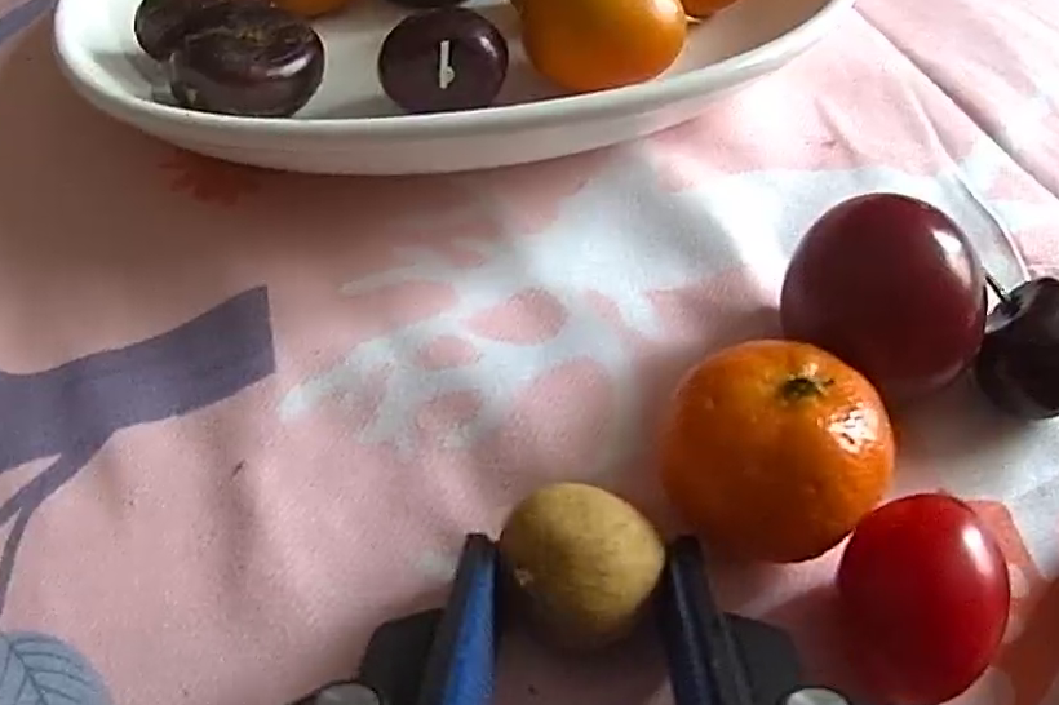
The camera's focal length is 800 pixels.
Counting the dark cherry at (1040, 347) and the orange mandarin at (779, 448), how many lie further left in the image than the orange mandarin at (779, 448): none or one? none
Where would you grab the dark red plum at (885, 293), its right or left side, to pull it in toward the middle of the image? left
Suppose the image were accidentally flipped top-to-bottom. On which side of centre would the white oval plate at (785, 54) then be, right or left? right
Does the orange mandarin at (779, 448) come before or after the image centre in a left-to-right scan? after
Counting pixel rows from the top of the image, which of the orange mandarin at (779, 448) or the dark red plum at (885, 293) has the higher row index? the orange mandarin
